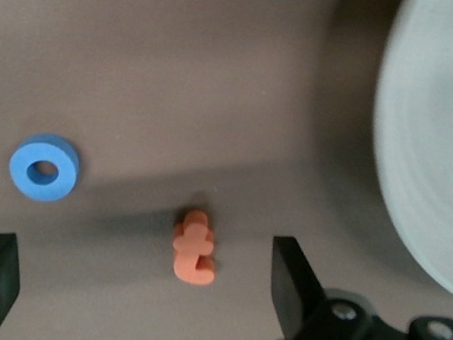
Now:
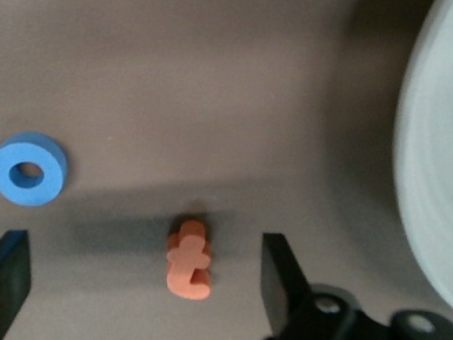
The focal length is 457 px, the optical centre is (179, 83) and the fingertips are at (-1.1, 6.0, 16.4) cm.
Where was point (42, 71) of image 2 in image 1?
[55, 77]
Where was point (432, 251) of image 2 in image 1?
[417, 232]
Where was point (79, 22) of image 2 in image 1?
[86, 32]
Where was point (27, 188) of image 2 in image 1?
[43, 185]
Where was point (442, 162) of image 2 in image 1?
[422, 149]
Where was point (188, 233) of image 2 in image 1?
[192, 222]
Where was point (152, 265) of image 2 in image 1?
[160, 253]
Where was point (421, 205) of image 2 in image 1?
[404, 189]
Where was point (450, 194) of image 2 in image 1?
[431, 178]
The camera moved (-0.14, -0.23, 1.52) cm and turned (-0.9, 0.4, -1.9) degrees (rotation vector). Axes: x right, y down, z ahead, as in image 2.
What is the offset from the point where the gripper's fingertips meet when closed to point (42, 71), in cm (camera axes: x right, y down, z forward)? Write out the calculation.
Match in image 1: (55, 77)
Lens distortion: small, but the shift is too small to rely on once the turn is undone
Depth ≈ 14.9 cm
Right of the camera = (x - centre x) × depth / focal length = (42 - 179) × 14.9 / 457 = -4.5 cm
Down from the camera = (y - centre y) × depth / focal length = (71 - 83) × 14.9 / 457 = -0.4 cm
From the fingertips = (right, down, depth) - fingertips = (-4.5, -0.4, 14.9) - (-1.1, 6.0, 16.4) = (-3.4, -6.4, -1.5) cm
Would the fingertips close on that exact spot? no
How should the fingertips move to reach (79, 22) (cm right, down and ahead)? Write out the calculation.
Match in image 1: (86, 32)
Lens distortion: small
With the camera's turn undone = (86, 32) rotated by (0.9, -0.4, 1.9) degrees = (84, 22)
Parallax in x = 84 - 79 = 5 px, too small to triangulate
Depth ≈ 14.4 cm
Right of the camera = (x - centre x) × depth / focal length = (79 - 179) × 14.4 / 457 = -3.2 cm
Down from the camera = (y - centre y) × depth / focal length = (22 - 83) × 14.4 / 457 = -1.9 cm
From the fingertips = (right, down, depth) - fingertips = (-3.2, -1.9, 14.4) - (-1.1, 6.0, 16.4) = (-2.1, -7.9, -2.0) cm
Would the fingertips close on that exact spot? no
